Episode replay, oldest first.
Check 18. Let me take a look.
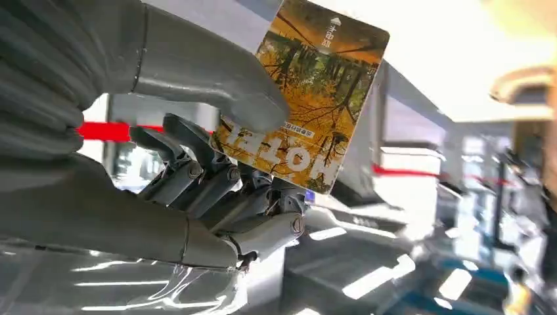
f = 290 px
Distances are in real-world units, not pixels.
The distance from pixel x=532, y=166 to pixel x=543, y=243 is 1.3 ft.
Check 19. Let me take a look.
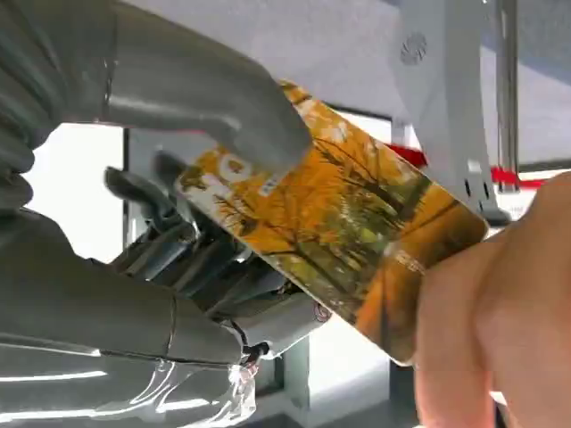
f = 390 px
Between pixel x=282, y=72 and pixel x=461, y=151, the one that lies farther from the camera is pixel x=282, y=72.
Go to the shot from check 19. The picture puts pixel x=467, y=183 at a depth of 3.4 ft.
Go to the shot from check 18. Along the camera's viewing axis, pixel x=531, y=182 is 4.8 ft out.
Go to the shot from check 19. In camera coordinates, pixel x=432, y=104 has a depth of 3.5 ft.
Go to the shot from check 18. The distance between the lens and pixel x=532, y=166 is 4.8 ft.
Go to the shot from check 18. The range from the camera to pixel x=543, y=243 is 4.7 ft.
